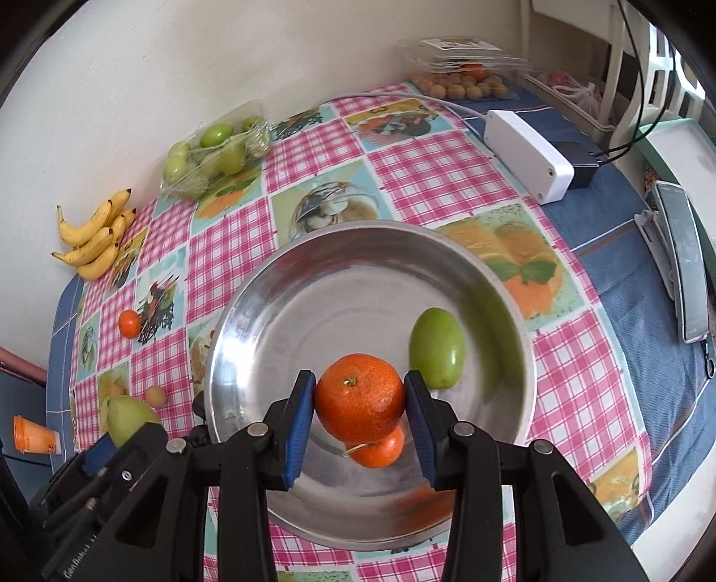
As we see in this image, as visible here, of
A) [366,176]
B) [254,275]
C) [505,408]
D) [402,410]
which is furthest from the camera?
[366,176]

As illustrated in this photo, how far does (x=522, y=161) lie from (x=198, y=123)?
487mm

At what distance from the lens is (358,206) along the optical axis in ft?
0.848

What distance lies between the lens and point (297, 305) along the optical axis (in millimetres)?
230

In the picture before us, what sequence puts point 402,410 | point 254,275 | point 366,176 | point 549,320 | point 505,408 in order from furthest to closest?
point 366,176
point 254,275
point 549,320
point 505,408
point 402,410

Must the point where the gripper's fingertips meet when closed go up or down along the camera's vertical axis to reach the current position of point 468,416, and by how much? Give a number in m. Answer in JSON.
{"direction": "down", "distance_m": 0.038}

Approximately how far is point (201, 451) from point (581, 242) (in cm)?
30.8

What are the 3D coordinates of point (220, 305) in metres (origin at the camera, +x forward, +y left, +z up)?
(0.255, 0.138, 0.002)

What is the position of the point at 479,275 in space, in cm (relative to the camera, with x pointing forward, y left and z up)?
(17.2, -8.3, 2.2)

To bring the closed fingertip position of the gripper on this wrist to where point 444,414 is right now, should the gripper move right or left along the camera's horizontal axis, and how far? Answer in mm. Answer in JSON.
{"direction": "right", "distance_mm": 29}

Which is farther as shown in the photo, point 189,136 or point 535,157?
point 189,136

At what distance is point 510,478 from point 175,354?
12.16 inches

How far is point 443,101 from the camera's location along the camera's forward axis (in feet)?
0.917

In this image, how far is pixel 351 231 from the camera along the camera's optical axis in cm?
21.0

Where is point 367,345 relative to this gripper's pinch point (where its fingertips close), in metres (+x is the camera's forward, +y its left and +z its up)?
(0.077, -0.007, 0.008)

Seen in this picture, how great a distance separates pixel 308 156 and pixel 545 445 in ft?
1.174

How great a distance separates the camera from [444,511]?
0.128 meters

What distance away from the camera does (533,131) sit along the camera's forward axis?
19.2 centimetres

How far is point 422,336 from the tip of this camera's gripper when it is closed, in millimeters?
60

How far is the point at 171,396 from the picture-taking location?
234mm

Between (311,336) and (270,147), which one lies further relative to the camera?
(270,147)

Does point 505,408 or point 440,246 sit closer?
point 505,408

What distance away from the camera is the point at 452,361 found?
0.157 meters

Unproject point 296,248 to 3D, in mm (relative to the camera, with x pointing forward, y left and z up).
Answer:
(214, 49, 48)

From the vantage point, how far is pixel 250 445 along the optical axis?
0.070 m

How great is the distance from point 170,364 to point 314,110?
1.393 feet

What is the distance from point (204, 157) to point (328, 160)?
0.622 feet
